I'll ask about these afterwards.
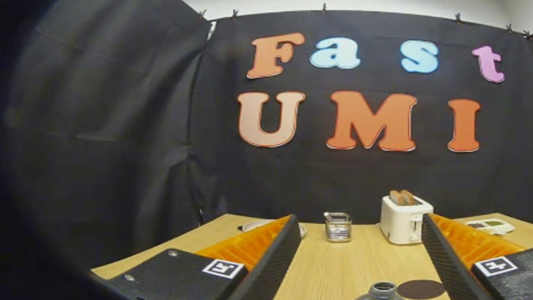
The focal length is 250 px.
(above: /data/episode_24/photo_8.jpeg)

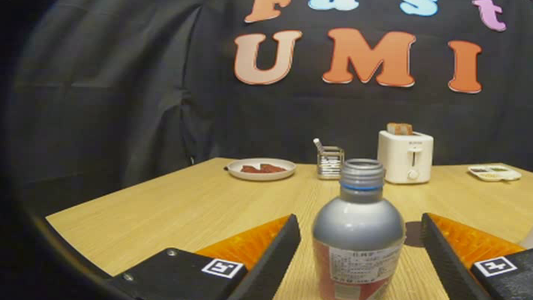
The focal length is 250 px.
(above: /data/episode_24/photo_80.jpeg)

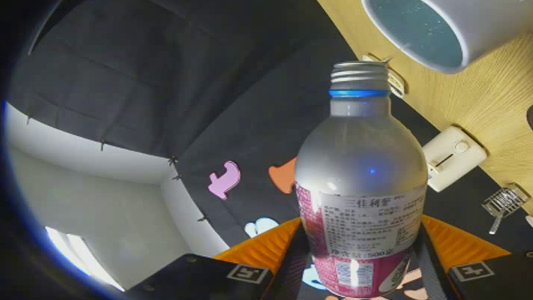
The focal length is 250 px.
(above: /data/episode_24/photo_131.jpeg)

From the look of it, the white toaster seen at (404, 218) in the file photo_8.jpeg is 638 mm from the camera.
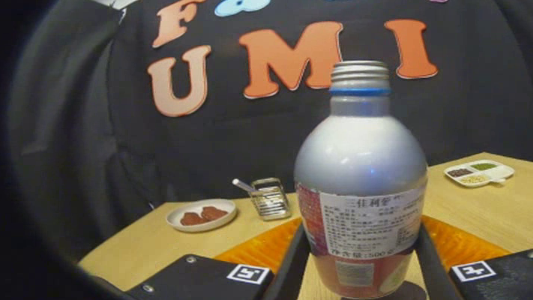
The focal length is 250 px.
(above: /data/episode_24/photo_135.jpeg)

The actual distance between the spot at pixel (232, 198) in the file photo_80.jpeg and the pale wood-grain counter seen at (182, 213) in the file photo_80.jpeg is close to 136 mm.
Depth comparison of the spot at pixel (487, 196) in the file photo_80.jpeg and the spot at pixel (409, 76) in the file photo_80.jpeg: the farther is the spot at pixel (409, 76) in the file photo_80.jpeg.
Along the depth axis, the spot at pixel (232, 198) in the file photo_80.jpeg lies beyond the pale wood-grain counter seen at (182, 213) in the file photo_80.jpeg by 93 mm.
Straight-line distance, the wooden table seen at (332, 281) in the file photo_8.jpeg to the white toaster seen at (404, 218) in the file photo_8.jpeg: 324 mm.
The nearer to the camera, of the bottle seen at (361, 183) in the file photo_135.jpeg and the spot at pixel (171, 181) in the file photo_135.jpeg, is the bottle seen at (361, 183) in the file photo_135.jpeg.
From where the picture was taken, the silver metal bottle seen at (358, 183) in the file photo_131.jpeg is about 86 mm away.
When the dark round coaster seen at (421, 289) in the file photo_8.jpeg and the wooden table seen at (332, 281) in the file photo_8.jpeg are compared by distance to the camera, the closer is the dark round coaster.
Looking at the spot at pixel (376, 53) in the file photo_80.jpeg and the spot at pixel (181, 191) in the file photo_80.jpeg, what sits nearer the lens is the spot at pixel (181, 191) in the file photo_80.jpeg.
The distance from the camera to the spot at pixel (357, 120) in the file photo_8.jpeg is 992 mm.
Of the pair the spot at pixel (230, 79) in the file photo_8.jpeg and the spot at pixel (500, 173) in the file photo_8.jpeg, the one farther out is the spot at pixel (230, 79) in the file photo_8.jpeg.
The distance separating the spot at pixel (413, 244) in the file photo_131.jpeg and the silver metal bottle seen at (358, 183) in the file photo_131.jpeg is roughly 66 mm.
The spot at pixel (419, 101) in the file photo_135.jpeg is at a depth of 747 mm.
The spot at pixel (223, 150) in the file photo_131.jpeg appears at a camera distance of 1270 mm.
